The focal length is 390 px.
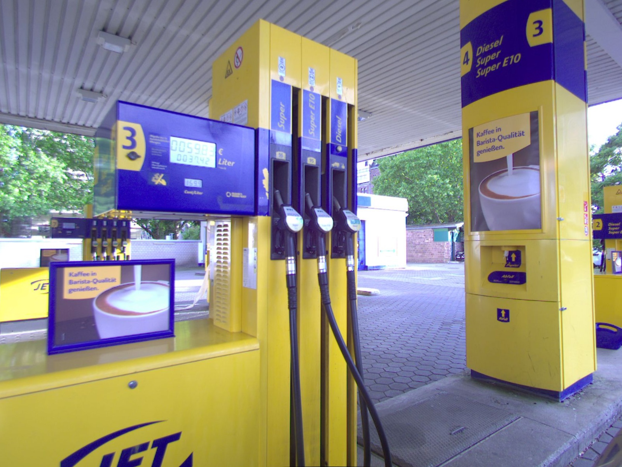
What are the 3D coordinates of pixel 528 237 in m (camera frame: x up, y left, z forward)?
(-0.03, -1.89, 3.28)

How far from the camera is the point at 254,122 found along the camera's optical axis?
55.9 inches

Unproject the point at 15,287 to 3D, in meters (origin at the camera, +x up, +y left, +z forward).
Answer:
(-0.85, 4.89, 6.68)

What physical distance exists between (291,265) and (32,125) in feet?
39.7

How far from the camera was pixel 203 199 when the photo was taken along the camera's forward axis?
150 centimetres

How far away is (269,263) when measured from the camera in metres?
20.9

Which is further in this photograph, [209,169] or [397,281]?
[397,281]

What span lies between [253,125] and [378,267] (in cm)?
2269

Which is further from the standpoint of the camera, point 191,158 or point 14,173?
point 14,173

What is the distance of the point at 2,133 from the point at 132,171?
36.5 meters

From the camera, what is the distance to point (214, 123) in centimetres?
134

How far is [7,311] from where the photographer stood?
21.7 ft

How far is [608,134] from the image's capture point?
22856 mm

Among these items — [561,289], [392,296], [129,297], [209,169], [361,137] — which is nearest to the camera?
[209,169]

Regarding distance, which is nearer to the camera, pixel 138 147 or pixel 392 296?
pixel 138 147

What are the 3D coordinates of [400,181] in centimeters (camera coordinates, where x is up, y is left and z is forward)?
(510, -917, 3889)

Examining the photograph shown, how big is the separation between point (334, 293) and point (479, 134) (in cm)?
763

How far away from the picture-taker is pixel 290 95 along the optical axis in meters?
1.73

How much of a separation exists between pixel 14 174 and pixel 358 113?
119ft

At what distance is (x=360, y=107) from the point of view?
1.74 meters

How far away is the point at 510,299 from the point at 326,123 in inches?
428

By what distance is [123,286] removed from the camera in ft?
26.5

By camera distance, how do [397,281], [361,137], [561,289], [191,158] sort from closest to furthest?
[191,158]
[361,137]
[561,289]
[397,281]
